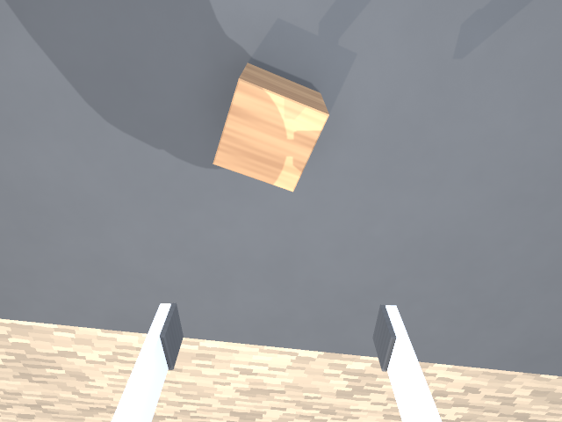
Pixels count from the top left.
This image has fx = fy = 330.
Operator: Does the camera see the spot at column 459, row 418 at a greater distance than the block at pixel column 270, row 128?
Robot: Yes
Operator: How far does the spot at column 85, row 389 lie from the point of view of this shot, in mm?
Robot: 1935 mm
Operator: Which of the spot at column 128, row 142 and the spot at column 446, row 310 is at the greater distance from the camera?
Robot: The spot at column 446, row 310
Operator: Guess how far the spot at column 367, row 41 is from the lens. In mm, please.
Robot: 216 mm
